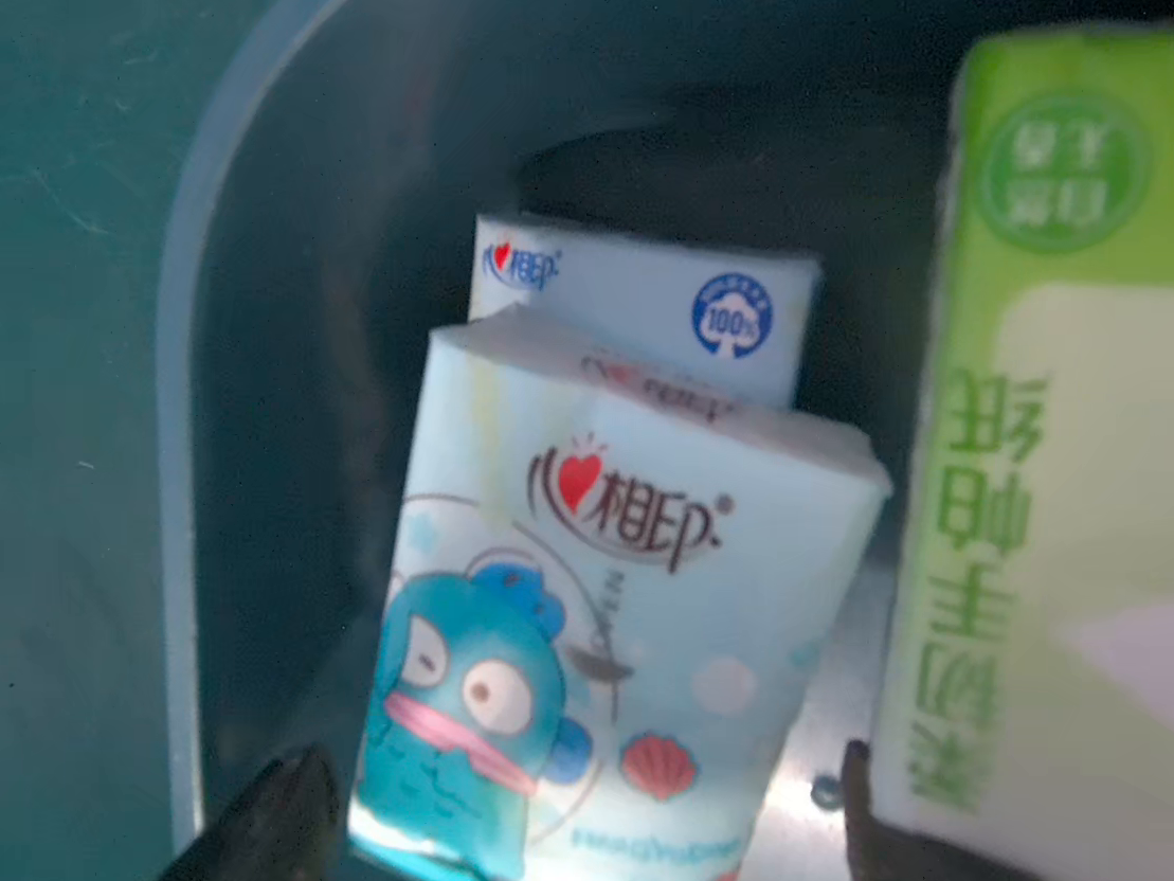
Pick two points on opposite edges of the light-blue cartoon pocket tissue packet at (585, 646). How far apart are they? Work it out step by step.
Actual span ~ 4.8 cm
Opposite edges: (389, 572), (792, 726)
Apparent span = sqrt((792 - 389)**2 + (726 - 572)**2) = 431 px
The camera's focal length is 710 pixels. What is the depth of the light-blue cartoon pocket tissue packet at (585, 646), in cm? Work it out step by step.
Distance = focal length * actual span / apparent span = 710 * 4.8 / 431 = 7.9 cm
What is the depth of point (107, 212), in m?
0.17
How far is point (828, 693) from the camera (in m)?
0.12
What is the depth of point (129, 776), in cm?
20.2
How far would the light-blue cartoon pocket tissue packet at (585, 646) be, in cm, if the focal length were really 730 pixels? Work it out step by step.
Distance = focal length * actual span / apparent span = 730 * 4.8 / 431 = 8.1 cm
